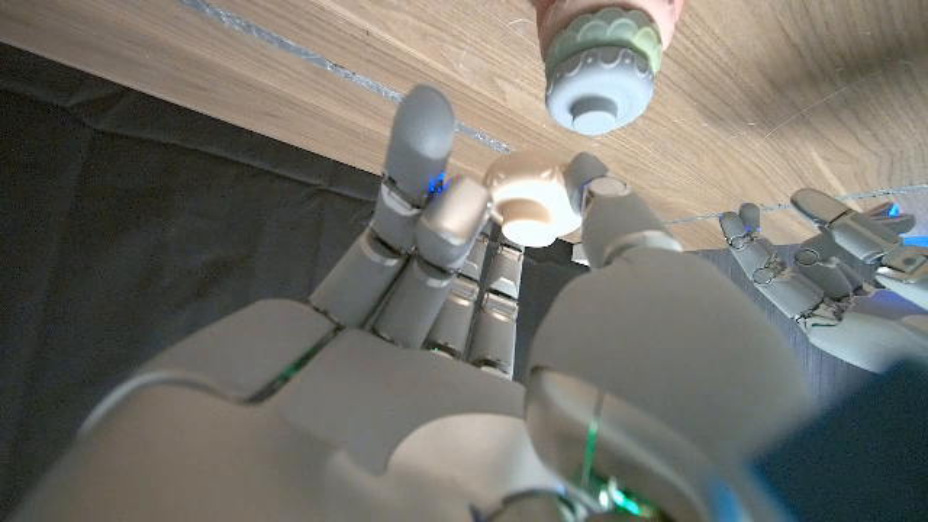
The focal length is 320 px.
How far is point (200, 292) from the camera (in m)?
0.466
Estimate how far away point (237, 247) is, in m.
0.491
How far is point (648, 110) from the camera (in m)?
0.321
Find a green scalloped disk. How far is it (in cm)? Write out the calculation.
Location: (619, 28)
Edges: (551, 44), (658, 38)
Size in the image = sqrt((658 - 551)^2 + (44 - 38)^2) = 107 px
Real size ≈ 5.5 cm
Distance from the camera = focal length * real size / size in the image = 320 * 5.5 / 107 = 16.4 cm
